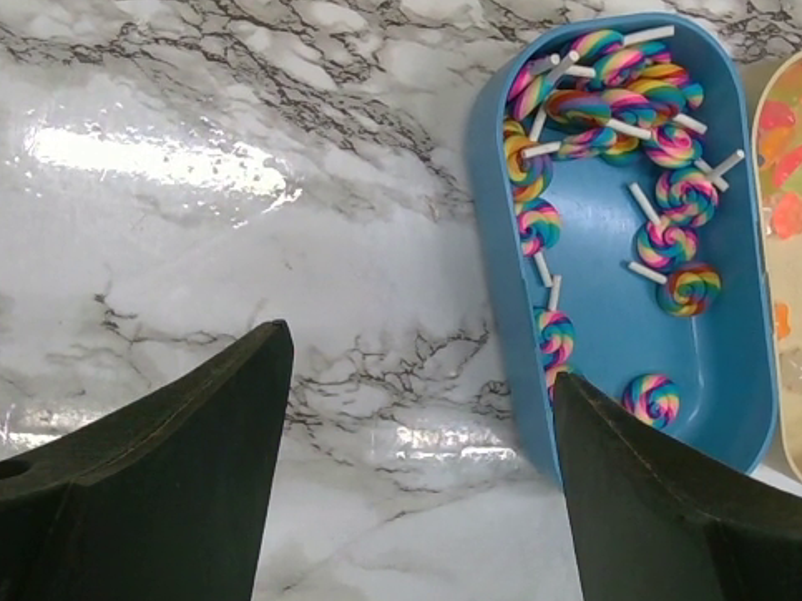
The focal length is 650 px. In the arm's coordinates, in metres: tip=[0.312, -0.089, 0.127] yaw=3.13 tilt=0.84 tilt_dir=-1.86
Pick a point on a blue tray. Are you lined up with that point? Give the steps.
Blue tray: pixel (718, 357)
Spot straight below the gripper: (345, 335)
Gap right in the picture ≈ 0.163 m
Gap up in the picture ≈ -0.015 m
Picture right, in the arm's axes = (cos(yaw), sin(yaw)) = (cos(3.13), sin(3.13)) = (-1.000, 0.012)
Picture up, in the arm's axes = (-sin(yaw), cos(yaw)) = (-0.012, -1.000)
Move = gap right × picture right + gap up × picture up = 0.163 × (-1.000, 0.012) + (-0.015) × (-0.012, -1.000) = (-0.163, 0.017) m
Target = tip + move = (0.312, -0.089) + (-0.163, 0.017) = (0.149, -0.072) m
Distance to move = √((-0.163)² + 0.017²) = 0.164 m
Lined up (within 0.02 m)? 0.164 ≥ 0.02, so no
